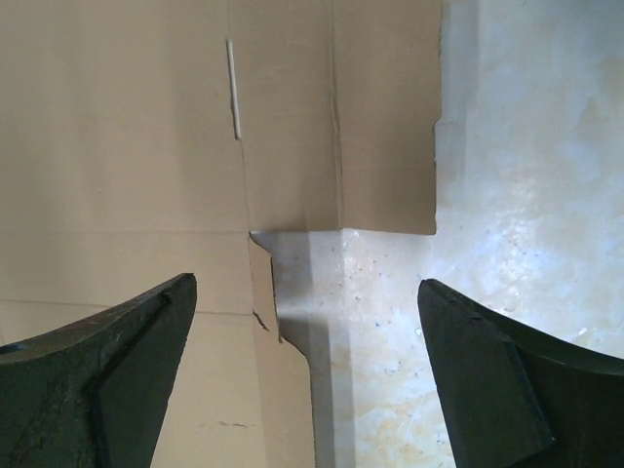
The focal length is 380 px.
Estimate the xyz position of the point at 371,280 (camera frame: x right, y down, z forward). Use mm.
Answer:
(38, 28, 245)

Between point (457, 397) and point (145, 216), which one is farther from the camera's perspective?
point (145, 216)

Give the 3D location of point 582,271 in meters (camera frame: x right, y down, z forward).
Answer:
(0.153, 0.019, 0.213)

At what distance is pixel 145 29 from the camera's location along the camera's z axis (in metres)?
0.243

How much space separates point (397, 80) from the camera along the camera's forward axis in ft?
0.701

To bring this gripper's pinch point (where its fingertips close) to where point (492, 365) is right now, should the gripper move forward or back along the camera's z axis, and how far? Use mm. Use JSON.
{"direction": "back", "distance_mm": 59}

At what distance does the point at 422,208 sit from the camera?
227 mm

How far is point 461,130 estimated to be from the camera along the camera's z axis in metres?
0.211

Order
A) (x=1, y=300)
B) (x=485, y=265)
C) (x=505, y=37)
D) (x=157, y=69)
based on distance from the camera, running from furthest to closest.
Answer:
(x=1, y=300) → (x=157, y=69) → (x=485, y=265) → (x=505, y=37)

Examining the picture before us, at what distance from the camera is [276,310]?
0.871ft

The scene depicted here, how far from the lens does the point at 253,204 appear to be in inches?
9.96

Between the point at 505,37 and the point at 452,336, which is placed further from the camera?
the point at 505,37

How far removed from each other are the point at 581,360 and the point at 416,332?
7.04 inches

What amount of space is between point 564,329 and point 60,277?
366 mm

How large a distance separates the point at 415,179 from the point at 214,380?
0.696 feet

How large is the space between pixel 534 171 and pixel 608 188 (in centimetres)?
3.8

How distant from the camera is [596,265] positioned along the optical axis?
21.1cm

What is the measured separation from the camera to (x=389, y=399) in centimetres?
26.2

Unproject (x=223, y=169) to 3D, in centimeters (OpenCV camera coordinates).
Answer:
(-5.8, -4.5, 25.2)

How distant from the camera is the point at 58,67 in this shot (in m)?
0.266

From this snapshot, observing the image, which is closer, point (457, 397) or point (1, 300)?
point (457, 397)

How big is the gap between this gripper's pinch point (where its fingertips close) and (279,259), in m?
0.110

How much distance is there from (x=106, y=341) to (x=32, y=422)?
0.024 meters

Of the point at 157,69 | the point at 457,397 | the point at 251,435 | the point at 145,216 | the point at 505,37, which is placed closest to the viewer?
the point at 457,397

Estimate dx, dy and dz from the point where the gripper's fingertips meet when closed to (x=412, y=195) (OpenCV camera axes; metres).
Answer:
(0.064, -0.045, 0.077)

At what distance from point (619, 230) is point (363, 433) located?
0.207m

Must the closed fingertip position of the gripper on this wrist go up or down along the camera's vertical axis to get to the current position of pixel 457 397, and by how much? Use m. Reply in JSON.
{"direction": "down", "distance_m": 0.027}
